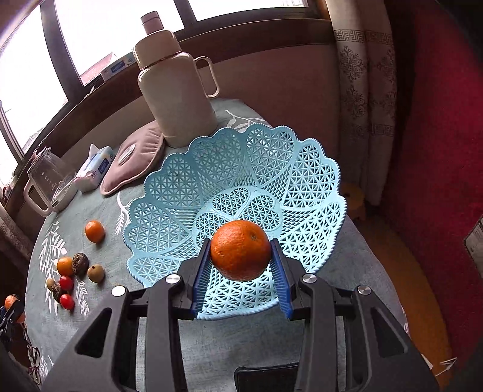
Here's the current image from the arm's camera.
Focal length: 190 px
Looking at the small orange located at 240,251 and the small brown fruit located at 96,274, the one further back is the small brown fruit.
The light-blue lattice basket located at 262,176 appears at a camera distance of nine inches.
